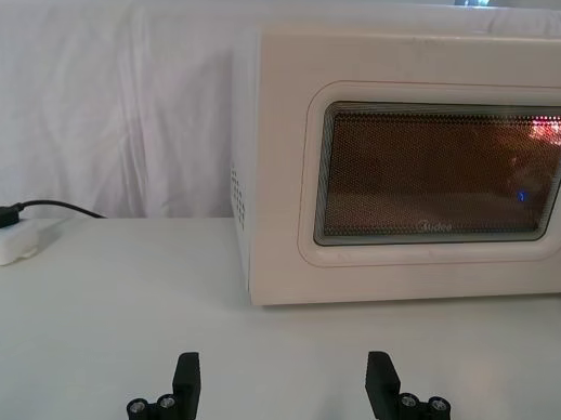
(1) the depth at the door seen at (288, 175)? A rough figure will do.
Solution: around 35 cm
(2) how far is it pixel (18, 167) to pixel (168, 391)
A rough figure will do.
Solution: around 48 cm
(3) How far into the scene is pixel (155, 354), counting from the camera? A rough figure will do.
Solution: around 34 cm
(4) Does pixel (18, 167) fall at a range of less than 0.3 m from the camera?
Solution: no
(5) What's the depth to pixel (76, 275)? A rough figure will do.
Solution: around 45 cm
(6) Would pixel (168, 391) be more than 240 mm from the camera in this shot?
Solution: yes
